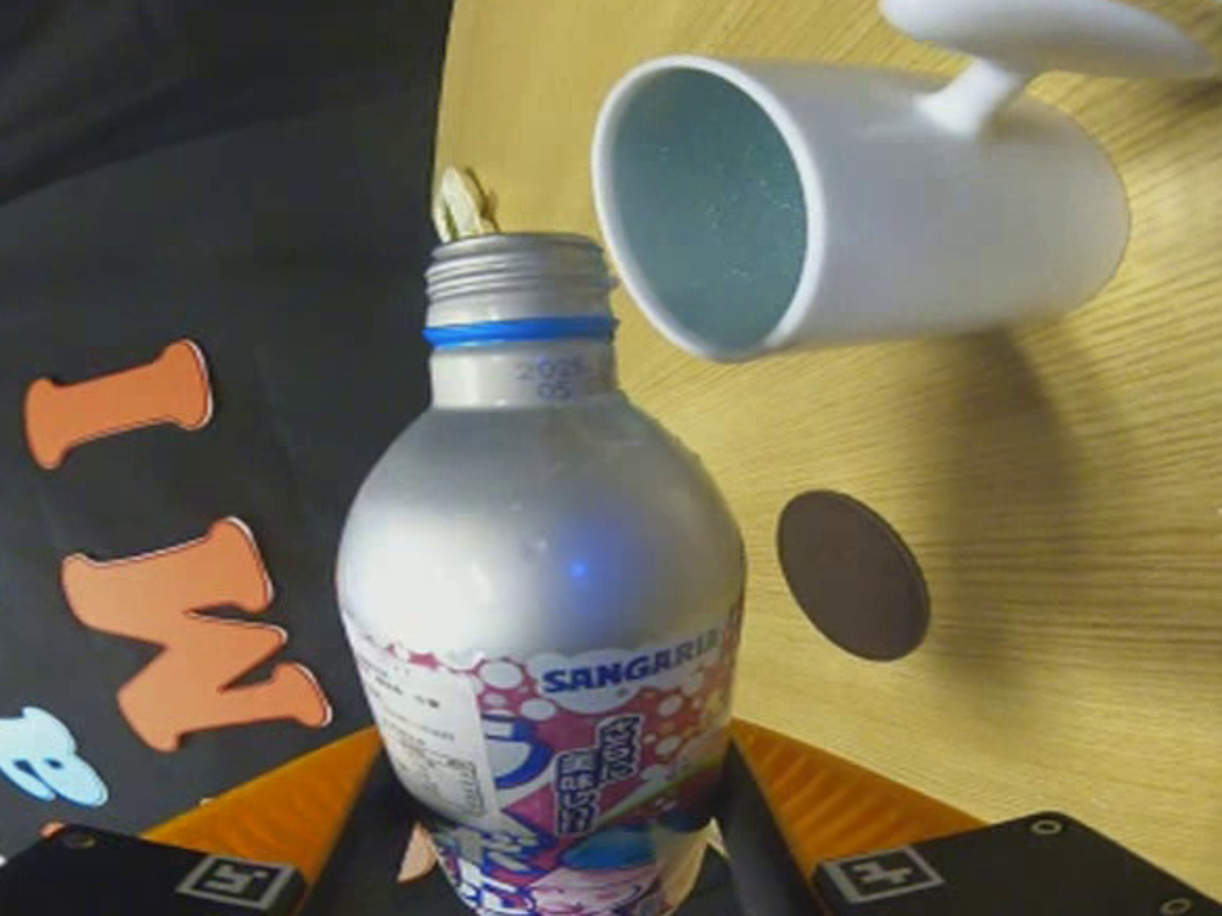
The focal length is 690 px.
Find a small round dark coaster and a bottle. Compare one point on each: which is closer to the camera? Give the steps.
Small round dark coaster: pixel (870, 623), depth ≈ 20.4 cm
Bottle: pixel (546, 550), depth ≈ 8.6 cm
Depths: 8.6 < 20.4
Closer to the camera: bottle
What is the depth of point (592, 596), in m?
0.086
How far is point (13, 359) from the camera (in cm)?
61.3
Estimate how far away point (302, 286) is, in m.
0.669
